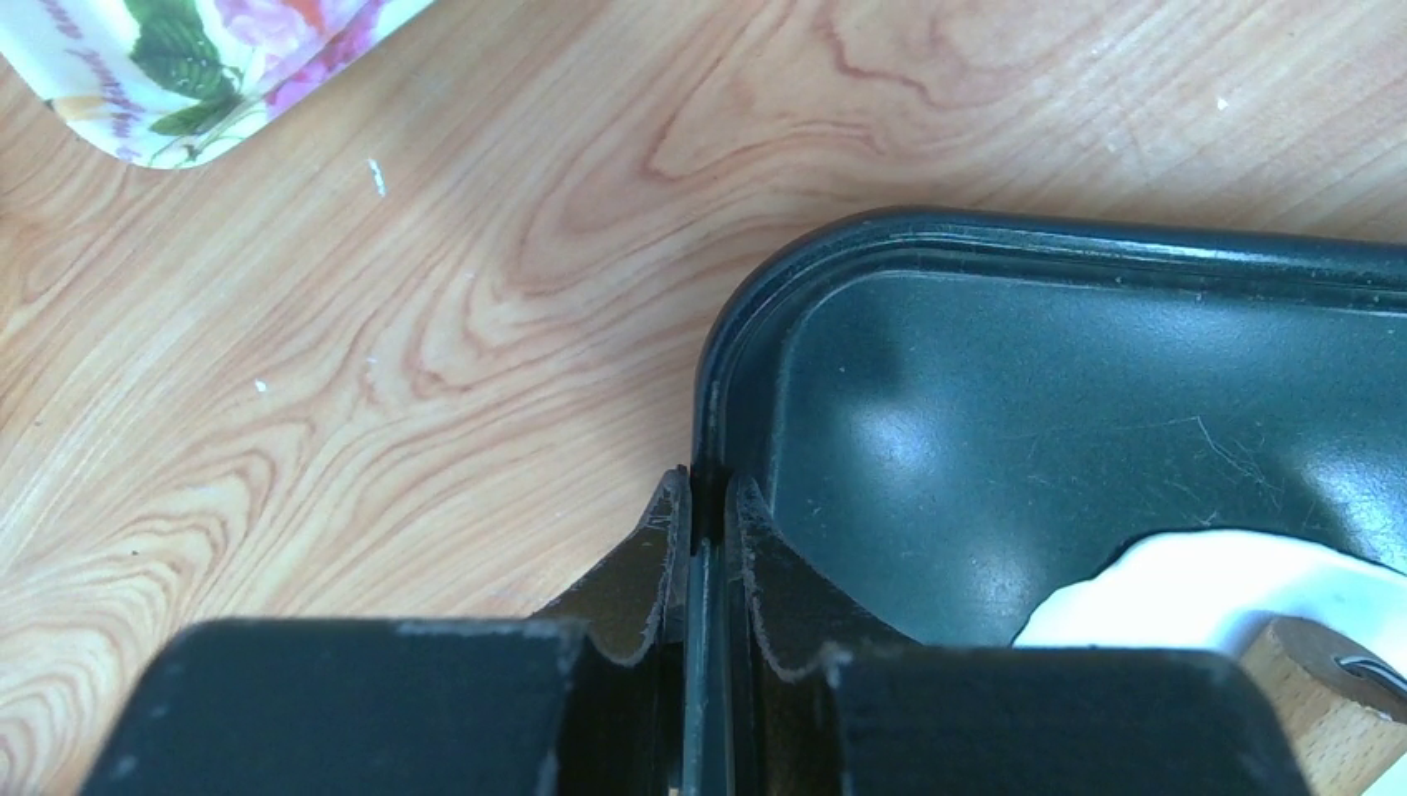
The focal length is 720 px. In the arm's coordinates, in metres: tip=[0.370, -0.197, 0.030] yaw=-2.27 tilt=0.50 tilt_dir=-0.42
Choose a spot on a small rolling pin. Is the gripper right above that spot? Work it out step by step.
Small rolling pin: at (1336, 692)
Where the gripper would land: (720, 452)
Offset right in the image ~ 0.142 m
Offset up in the image ~ -0.046 m
Image right, in the arm's axes = (cos(yaw), sin(yaw)) = (cos(-2.27), sin(-2.27)) = (-0.644, -0.765)
Image up, in the arm's axes = (-sin(yaw), cos(yaw)) = (0.765, -0.644)
Move = offset right * image right + offset up * image up = 0.142 * (-0.644, -0.765) + (-0.046) * (0.765, -0.644) = (-0.127, -0.079) m
Goal = tip + move = (0.370, -0.197) + (-0.127, -0.079) = (0.243, -0.276) m
Distance to move = sqrt((-0.127)**2 + (-0.079)**2) = 0.150 m
Lined up (within 0.02 m)? 0.150 >= 0.02, so no
